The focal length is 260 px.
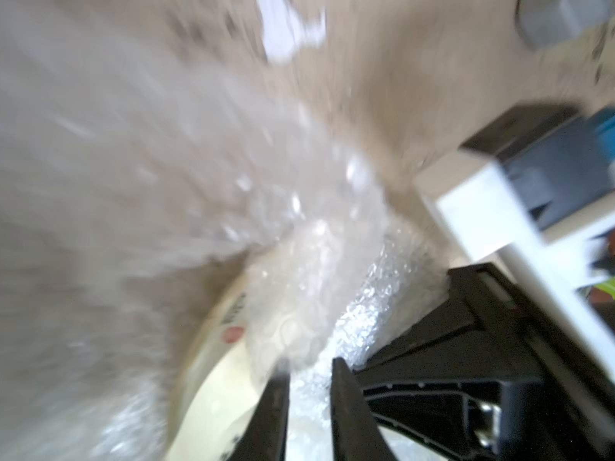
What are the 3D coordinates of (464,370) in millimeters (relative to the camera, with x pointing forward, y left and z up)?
(105, -64, -53)

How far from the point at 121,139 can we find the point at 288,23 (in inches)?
2.85

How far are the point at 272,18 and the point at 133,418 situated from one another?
150mm

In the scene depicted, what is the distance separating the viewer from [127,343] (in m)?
0.092

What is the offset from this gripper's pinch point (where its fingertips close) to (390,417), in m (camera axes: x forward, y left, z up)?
(0.035, -0.041, -0.039)

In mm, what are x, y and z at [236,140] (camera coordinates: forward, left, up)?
(98, 27, 32)

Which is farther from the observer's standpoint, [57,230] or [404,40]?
[404,40]

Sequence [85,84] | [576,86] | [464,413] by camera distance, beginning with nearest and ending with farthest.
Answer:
[85,84]
[464,413]
[576,86]

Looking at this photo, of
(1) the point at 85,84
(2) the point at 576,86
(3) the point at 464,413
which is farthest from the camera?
(2) the point at 576,86

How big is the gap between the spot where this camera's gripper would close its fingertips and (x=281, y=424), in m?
0.031

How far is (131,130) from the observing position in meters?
0.081

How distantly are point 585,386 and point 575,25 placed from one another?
0.704 ft

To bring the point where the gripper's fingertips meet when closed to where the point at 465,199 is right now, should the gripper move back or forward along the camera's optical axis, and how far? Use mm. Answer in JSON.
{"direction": "back", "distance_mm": 19}

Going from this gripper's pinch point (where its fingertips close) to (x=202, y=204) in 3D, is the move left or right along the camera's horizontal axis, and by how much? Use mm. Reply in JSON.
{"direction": "left", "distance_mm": 40}

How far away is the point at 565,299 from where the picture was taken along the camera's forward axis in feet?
0.275

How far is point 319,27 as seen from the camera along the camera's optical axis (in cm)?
10.5

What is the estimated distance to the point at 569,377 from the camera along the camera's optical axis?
3.60 inches

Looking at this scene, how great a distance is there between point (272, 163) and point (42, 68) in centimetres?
6.9

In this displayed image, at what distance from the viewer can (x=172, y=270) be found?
0.095 m

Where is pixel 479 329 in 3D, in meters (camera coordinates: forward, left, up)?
(0.119, -0.080, -0.043)

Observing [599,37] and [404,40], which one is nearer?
[404,40]

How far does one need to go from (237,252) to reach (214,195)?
0.023m

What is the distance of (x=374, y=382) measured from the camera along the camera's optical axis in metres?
0.123

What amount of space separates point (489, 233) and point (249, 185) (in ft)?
0.281

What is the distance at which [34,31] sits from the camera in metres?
0.066

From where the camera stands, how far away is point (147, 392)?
0.325ft

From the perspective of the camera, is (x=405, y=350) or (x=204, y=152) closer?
(x=204, y=152)
